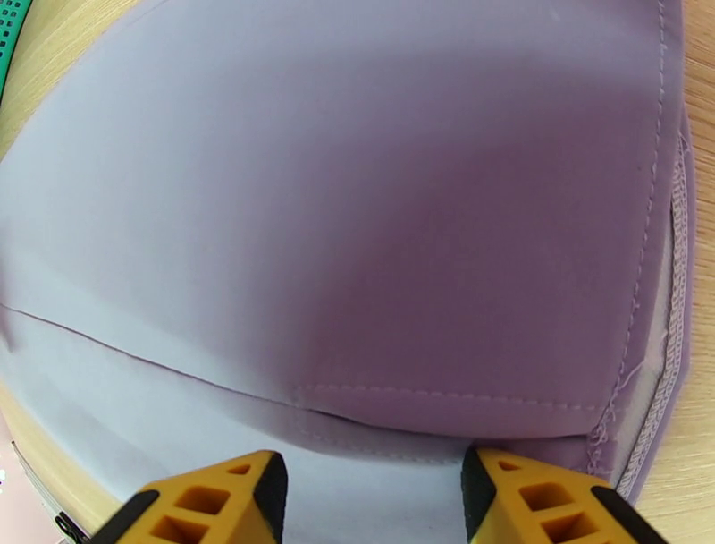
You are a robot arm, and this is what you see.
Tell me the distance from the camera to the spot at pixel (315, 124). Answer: 8.7 centimetres.
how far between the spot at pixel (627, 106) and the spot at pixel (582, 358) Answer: 6.2 centimetres.
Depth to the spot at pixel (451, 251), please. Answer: 8.4 centimetres.
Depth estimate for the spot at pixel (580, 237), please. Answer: 7.4 centimetres.
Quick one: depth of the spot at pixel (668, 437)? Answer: 7.6 centimetres.
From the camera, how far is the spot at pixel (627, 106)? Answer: 6.4 centimetres.
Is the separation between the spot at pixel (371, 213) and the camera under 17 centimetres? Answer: Yes.
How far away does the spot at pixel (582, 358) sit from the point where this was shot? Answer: 7.8 centimetres.
